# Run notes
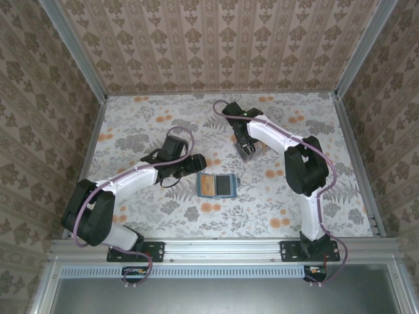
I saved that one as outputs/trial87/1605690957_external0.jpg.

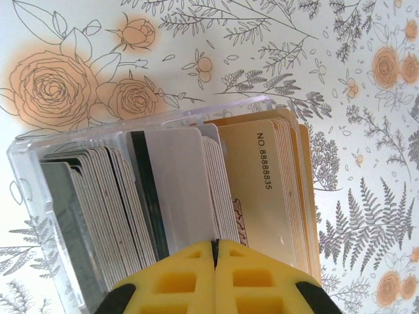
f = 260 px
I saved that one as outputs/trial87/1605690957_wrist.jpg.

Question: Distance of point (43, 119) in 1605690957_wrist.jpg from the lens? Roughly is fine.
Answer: roughly 0.13 m

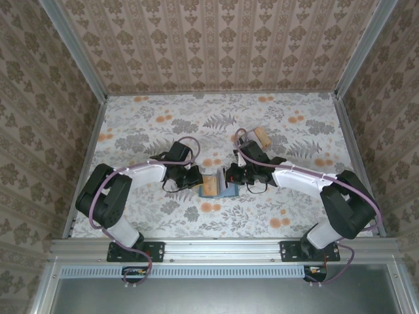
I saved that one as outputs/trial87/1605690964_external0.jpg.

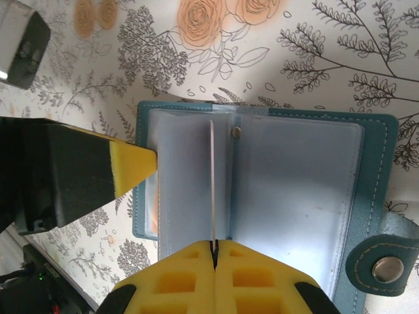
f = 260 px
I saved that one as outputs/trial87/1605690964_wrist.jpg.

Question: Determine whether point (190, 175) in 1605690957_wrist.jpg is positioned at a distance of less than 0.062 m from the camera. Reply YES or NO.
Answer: NO

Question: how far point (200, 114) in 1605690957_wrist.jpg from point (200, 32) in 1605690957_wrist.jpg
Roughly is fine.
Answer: roughly 0.05 m

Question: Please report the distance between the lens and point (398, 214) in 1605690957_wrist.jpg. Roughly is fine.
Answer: roughly 0.28 m

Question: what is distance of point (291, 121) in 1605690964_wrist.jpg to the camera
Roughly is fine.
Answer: roughly 0.13 m

